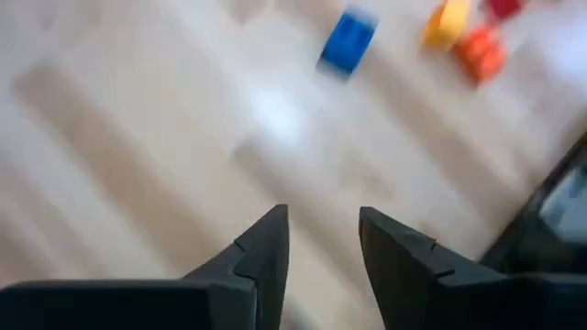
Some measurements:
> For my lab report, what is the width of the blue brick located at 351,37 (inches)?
1.2 in.
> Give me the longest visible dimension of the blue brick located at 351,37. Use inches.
1.8 in.
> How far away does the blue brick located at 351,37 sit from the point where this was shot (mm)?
246 mm.
